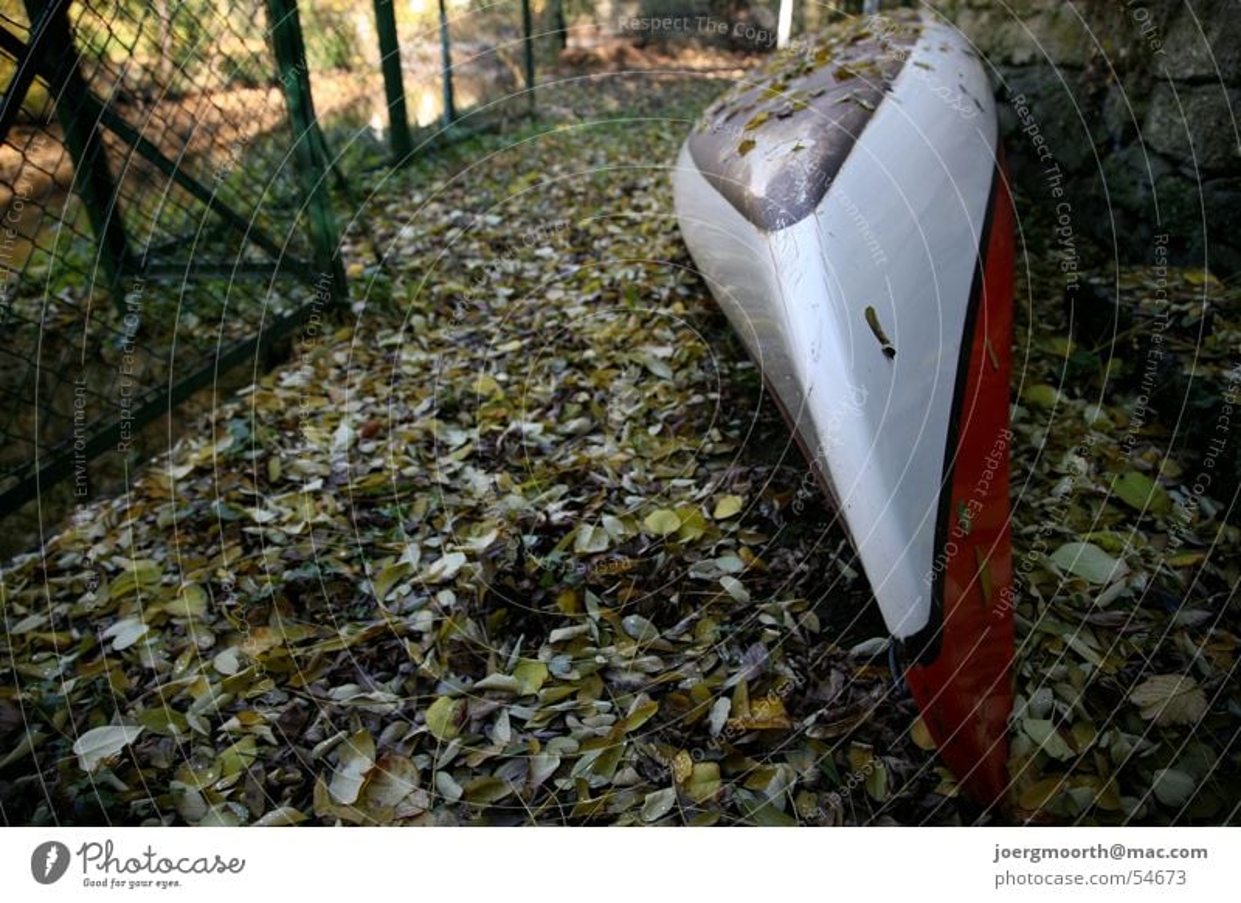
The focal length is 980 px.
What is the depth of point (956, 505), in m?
1.639
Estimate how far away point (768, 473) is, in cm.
215.3
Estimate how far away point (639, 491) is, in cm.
215.7
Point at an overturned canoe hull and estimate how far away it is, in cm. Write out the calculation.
Position in the image: (884, 337)
Opposite edges: (822, 51), (990, 796)
Apparent size = √((990 - 822)² + (796 - 51)²) = 764 px
Real size ≈ 150.0 cm
Depth = focal length · real size / apparent size = 980 · 150.0 / 764 = 192.4 cm
